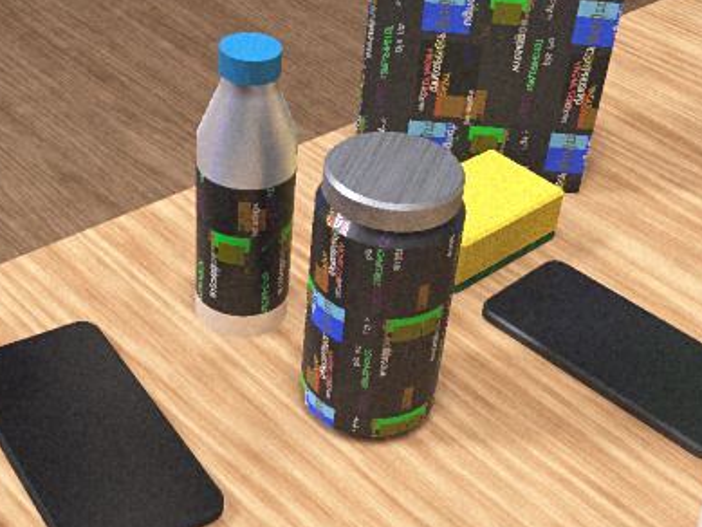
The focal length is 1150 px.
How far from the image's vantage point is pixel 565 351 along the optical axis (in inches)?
24.52

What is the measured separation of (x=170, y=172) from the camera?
7.781 ft

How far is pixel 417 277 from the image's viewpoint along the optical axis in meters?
0.507

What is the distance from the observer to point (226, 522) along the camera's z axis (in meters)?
0.522

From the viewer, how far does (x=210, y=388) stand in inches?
23.20

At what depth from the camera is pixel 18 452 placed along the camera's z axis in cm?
53.5

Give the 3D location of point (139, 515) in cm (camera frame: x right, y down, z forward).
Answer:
(-9.3, 11.1, 51.1)

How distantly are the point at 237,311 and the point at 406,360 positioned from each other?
116 mm

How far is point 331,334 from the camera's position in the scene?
535mm

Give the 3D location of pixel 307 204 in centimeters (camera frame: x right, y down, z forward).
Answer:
(-2.7, -3.7, 72.9)

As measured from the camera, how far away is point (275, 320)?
2.056 ft
